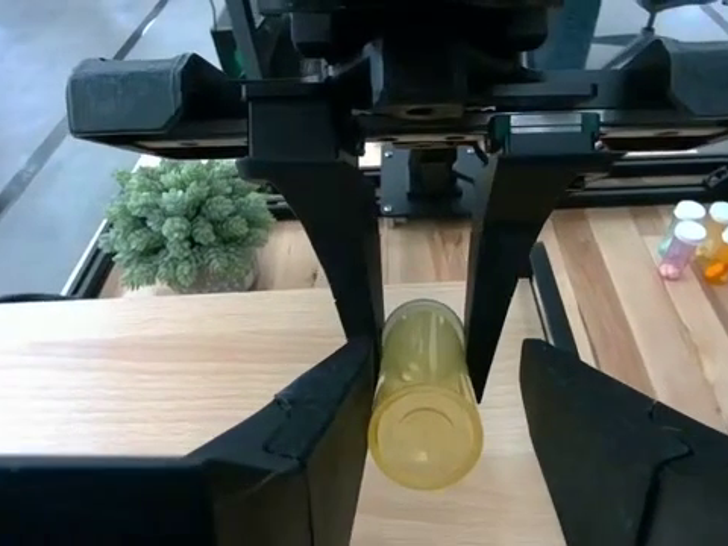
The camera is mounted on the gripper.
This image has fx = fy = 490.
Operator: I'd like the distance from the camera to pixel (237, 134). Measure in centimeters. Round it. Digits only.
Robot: 15
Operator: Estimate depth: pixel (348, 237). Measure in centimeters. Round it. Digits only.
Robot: 14
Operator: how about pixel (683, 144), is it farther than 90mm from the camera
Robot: Yes
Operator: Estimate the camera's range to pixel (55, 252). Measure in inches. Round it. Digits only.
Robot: 73
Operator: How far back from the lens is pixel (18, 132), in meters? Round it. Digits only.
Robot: 2.39
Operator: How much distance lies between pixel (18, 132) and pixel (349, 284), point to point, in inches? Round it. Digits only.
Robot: 111
